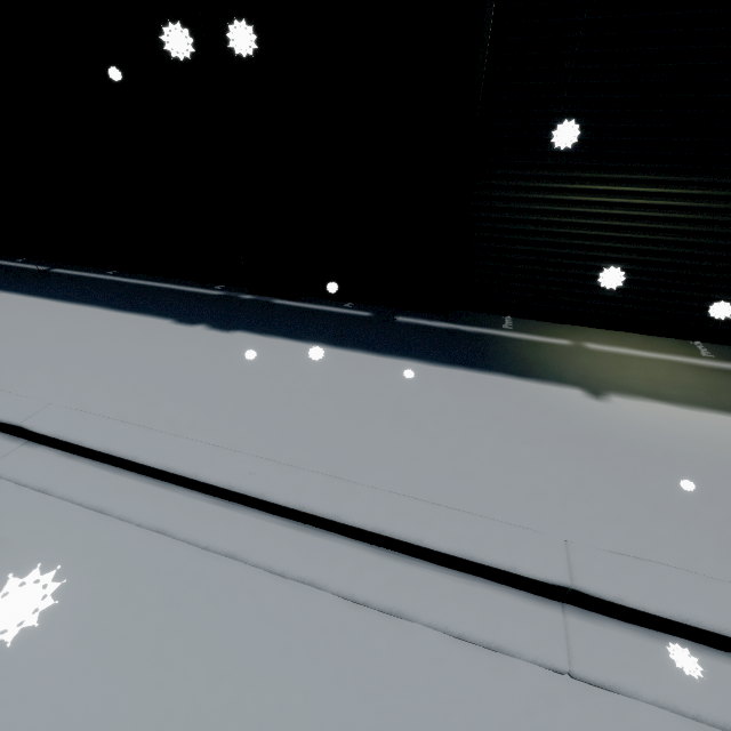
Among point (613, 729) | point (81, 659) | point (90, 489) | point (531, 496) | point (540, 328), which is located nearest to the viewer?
point (613, 729)

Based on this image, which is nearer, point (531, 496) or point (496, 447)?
point (531, 496)

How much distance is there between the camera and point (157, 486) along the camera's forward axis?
3.26 m

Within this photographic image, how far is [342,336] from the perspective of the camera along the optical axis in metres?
5.27

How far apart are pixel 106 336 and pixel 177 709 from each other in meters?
4.68

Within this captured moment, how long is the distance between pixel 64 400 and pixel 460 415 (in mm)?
4249

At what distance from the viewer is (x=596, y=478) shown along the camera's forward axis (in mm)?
3137

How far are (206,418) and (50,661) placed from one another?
1.98 metres

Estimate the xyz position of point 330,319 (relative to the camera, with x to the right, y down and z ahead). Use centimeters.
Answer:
(-54, -72, 570)

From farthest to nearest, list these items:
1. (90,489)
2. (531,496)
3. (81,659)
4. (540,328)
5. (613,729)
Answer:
(540,328)
(90,489)
(531,496)
(81,659)
(613,729)

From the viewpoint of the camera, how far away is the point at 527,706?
2098 mm

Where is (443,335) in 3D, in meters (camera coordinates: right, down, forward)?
(1.13, -0.44, 5.29)

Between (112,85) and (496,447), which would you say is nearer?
(496,447)

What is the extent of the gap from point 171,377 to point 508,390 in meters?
3.95

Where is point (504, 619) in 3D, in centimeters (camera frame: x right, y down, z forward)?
(91, 167, 240)

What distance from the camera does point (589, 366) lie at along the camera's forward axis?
15.2 feet

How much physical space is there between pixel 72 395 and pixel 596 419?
5.62 meters

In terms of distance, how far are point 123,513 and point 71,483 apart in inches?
27.5

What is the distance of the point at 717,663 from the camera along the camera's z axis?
86.7 inches

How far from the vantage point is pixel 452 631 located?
7.75 ft

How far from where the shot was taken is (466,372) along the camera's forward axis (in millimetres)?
4473

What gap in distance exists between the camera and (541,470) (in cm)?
321

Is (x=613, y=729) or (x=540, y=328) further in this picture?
(x=540, y=328)
